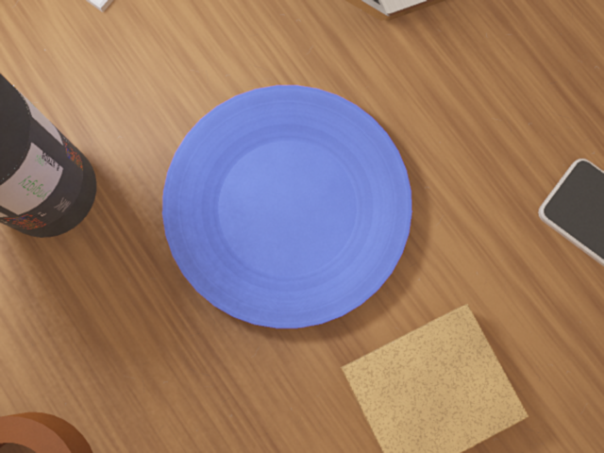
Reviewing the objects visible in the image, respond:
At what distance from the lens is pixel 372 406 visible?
549mm

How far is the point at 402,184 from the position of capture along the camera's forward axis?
23.37 inches

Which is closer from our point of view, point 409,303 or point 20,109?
point 20,109

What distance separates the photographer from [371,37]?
64.2 centimetres

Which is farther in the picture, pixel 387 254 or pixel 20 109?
pixel 387 254

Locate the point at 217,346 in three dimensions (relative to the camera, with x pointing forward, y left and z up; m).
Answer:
(0.587, 0.071, -0.102)

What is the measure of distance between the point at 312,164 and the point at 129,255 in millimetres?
178

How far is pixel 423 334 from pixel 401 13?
0.29 meters

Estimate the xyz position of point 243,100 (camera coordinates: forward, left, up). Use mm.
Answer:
(608, 51, 110)

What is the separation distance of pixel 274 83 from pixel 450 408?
1.051 feet

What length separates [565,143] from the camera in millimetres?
623

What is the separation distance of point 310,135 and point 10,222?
10.17 inches

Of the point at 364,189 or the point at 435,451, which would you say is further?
the point at 364,189

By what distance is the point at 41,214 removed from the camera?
541mm

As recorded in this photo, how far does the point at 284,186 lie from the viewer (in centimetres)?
61.0

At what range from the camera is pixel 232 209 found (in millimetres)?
606

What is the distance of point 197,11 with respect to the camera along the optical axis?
64.7cm
